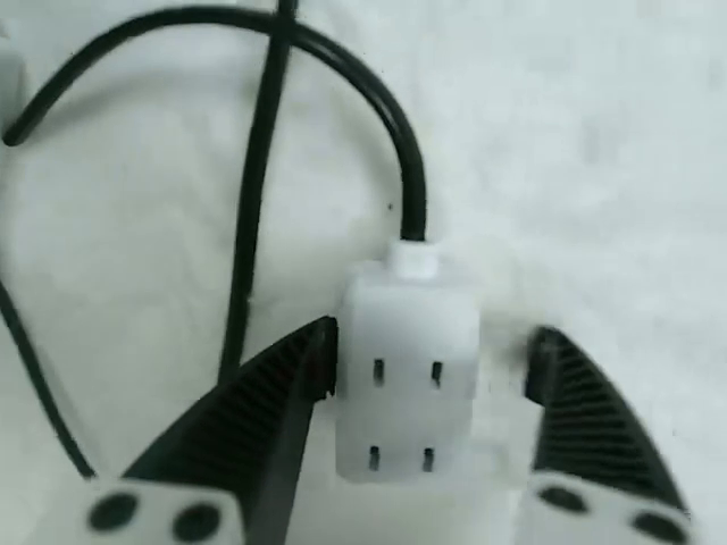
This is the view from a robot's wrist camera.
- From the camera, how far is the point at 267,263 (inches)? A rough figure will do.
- Around 5 in.
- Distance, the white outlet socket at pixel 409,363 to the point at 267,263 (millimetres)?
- Around 45 mm.
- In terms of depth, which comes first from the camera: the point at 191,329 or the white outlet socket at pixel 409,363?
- The white outlet socket at pixel 409,363.
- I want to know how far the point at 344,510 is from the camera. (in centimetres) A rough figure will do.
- Around 16 cm.
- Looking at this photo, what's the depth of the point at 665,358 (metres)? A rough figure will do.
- Around 0.12 m.
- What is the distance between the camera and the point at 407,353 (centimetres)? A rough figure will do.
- Around 12 cm.
